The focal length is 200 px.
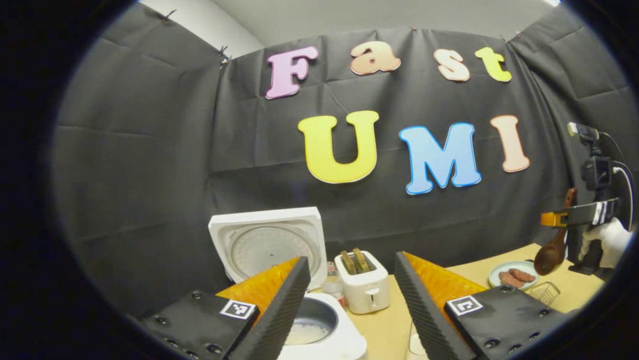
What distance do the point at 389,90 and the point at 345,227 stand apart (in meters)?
0.73

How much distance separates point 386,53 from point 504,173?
903mm

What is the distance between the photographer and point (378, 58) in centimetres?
79.7

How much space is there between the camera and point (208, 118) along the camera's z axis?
94.1 centimetres

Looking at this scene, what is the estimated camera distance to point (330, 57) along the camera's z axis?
2.850 feet

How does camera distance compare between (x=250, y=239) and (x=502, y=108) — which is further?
(x=502, y=108)

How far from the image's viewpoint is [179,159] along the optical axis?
2.528ft

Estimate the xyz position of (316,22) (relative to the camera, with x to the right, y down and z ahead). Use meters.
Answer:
(-0.139, -2.122, 1.695)

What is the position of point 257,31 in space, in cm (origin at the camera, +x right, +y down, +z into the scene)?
(-94.7, -219.3, 187.2)

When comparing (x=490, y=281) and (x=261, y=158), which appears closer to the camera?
(x=490, y=281)

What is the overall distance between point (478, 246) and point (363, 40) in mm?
1358

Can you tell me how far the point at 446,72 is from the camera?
70.5cm

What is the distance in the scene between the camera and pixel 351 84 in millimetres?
825

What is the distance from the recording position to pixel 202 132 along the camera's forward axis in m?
0.91

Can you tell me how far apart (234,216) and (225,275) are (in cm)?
76.6

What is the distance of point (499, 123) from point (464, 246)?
68.9 cm

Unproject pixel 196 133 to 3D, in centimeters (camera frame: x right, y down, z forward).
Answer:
(-64.7, -25.0, 86.4)

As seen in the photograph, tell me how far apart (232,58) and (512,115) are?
1775 mm

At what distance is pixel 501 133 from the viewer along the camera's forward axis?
0.61 metres

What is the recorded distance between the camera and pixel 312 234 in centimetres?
43.6

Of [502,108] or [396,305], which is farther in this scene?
[502,108]
